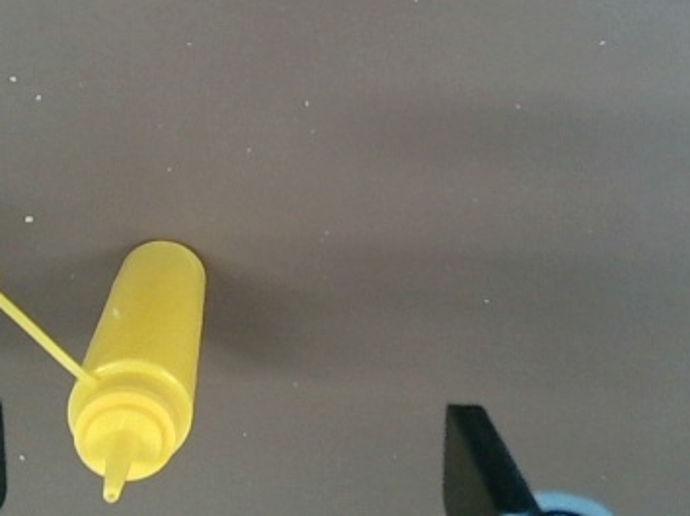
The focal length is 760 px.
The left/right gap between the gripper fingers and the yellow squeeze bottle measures 44 mm left.
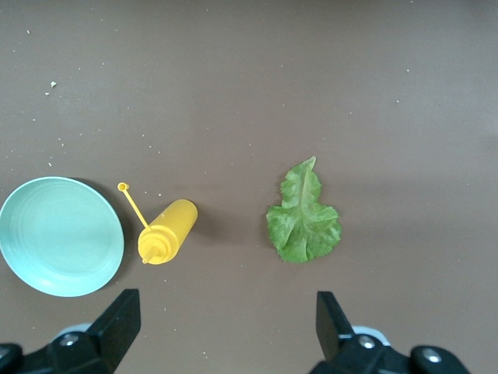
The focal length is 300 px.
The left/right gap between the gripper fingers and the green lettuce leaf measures 97 mm right.
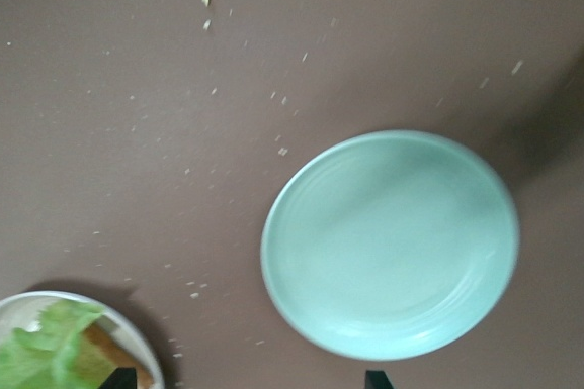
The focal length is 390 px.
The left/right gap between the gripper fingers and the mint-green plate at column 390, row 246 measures 105 mm right.
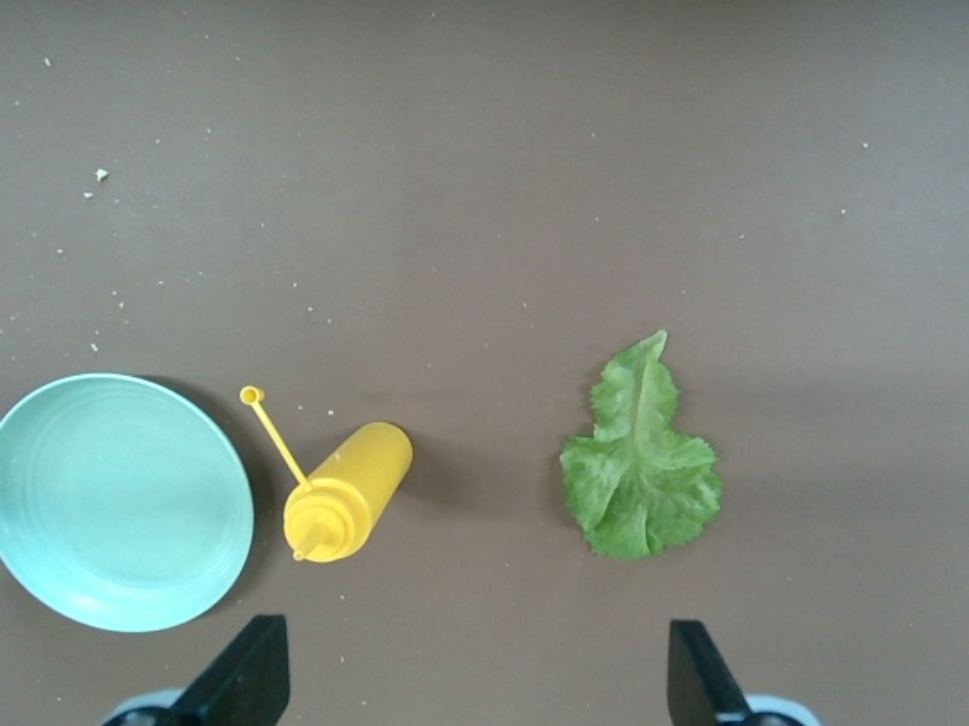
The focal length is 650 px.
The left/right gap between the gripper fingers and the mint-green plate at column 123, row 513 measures 295 mm left.
